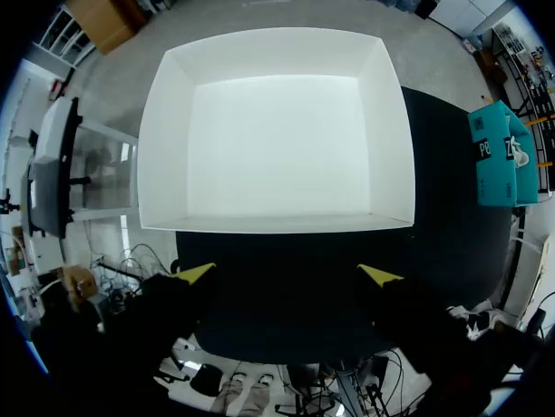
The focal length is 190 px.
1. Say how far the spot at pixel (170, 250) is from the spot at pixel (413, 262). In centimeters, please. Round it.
140 centimeters
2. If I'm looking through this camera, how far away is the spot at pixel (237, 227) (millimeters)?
237 millimeters
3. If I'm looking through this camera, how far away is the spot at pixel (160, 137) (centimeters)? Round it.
26 centimeters
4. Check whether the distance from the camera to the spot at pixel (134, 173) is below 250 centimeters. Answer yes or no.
Yes
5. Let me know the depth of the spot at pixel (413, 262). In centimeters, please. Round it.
35 centimeters
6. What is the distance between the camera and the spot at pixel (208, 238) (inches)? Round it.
14 inches
